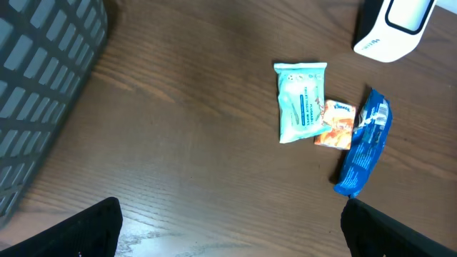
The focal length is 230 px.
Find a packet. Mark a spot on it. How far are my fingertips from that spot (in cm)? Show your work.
Where the fingertips would meet: at (228, 211), depth ≈ 9.5 cm
Packet: at (300, 76), depth ≈ 36.9 cm
Forward = object depth - fingertip depth = 36.9 - 9.5 = 27.4 cm
Right of the fingertips ≈ 11.3 cm
Down from the fingertips ≈ -11.8 cm
Total distance = sqrt(forward^2 + right^2 + down^2) = sqrt(27.4^2 + 11.3^2 + (-11.8)^2) = 31.9 cm
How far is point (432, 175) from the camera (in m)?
0.449
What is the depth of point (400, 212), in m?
0.425
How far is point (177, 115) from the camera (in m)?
0.348
